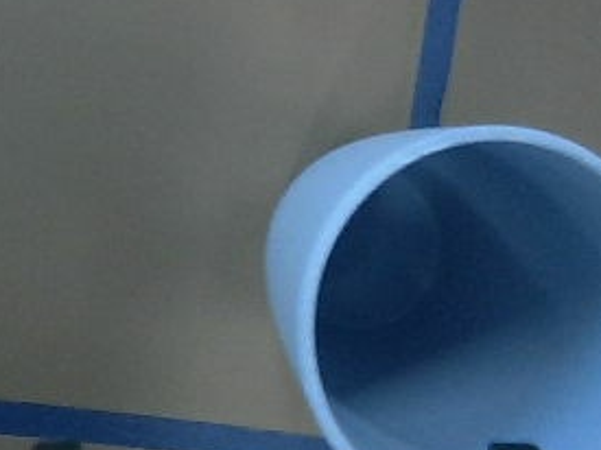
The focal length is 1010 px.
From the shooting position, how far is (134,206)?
1.037ft

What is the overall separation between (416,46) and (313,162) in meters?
0.050

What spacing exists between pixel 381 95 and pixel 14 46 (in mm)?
117

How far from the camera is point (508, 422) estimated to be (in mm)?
285

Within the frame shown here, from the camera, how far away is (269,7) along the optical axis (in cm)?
31.4

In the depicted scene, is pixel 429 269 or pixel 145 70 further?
pixel 429 269

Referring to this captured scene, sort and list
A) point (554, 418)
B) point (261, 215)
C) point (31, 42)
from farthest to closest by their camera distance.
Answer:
point (261, 215) > point (31, 42) > point (554, 418)

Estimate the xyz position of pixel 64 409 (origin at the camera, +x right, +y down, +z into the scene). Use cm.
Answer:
(-7.5, 5.8, 32.1)

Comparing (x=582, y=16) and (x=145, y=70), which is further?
(x=582, y=16)

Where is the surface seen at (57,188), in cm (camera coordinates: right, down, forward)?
(-7.6, -1.1, 31.1)

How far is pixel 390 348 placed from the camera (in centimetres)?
32.9

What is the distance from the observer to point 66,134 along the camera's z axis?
30.9 centimetres

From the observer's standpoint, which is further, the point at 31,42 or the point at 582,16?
the point at 582,16

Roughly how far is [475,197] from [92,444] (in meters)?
0.143

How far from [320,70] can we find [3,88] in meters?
0.100

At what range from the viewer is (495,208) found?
0.312m

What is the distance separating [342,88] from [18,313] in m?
0.124

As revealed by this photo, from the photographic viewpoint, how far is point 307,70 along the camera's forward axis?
0.320 metres

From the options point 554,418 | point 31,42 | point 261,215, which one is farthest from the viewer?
point 261,215

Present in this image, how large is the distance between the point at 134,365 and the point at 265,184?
0.071 metres

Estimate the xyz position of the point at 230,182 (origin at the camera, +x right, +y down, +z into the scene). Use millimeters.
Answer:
(-22, -14, 321)

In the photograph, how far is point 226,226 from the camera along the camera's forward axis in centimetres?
32.2

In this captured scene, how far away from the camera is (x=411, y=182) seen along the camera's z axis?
33.1 cm
